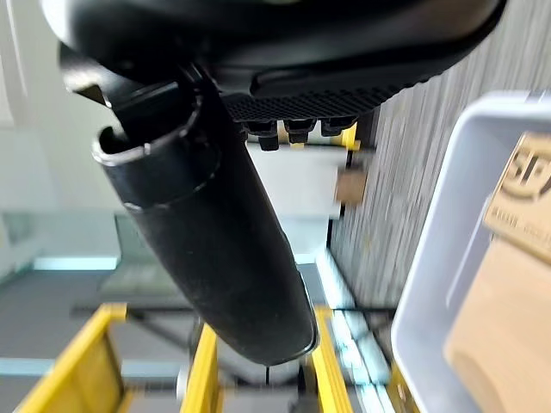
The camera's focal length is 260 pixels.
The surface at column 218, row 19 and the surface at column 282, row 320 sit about 3.1 inches from each other.
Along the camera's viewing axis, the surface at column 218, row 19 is 1.7 inches out.
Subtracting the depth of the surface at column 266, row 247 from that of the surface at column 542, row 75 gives 25.7 inches.
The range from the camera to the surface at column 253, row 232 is 2.7 inches.
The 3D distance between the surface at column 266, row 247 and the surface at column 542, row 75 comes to 42.5 inches.
